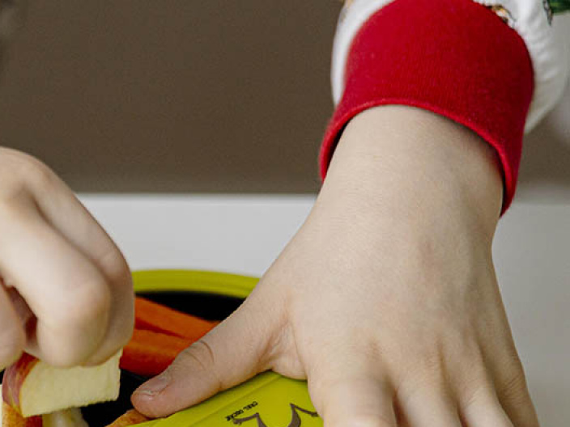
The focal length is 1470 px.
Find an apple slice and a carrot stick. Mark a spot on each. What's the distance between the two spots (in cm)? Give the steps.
Apple slice: at (58, 385), depth: about 47.4 cm
Carrot stick: at (169, 320), depth: about 52.9 cm
Difference in the image plane: about 4.3 cm
Depth difference = 52.9 - 47.4 = 5.5 cm
Straight-line distance = sqrt(difference in the image plane^2 + depth difference^2) = sqrt(4.3^2 + 5.5^2) = 7.0 cm
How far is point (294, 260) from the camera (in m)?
0.508
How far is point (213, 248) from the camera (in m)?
0.652
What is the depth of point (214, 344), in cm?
49.4
